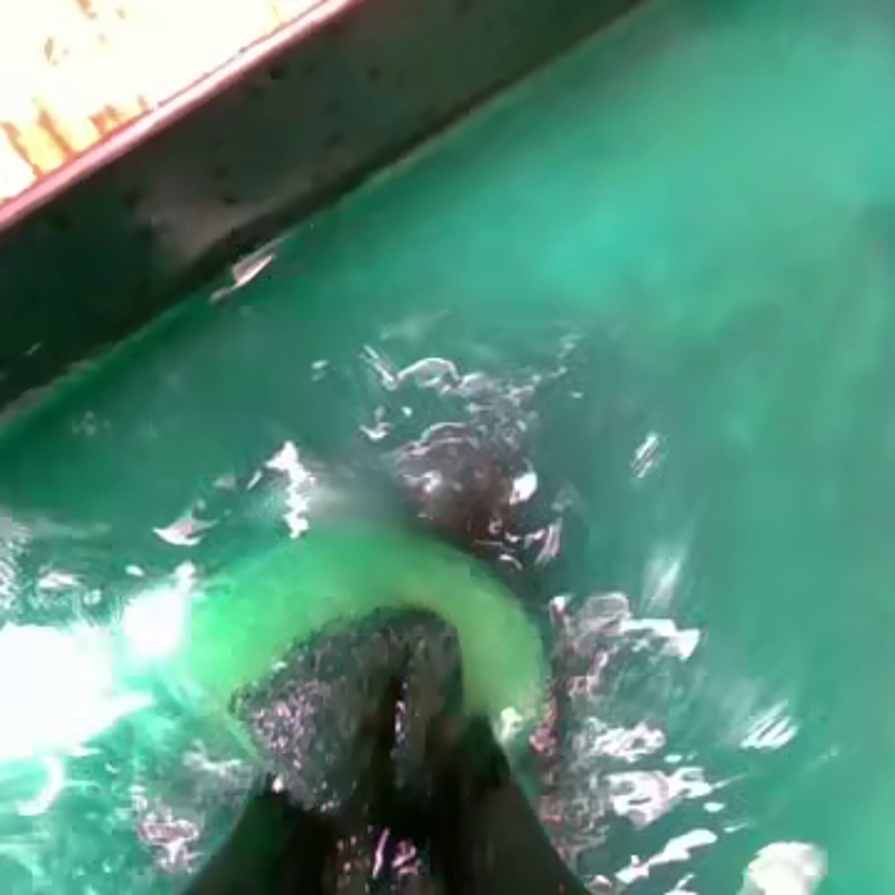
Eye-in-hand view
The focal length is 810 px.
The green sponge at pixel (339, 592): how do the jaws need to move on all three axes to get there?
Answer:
left 0.2 in, up 0.7 in, forward 0.2 in
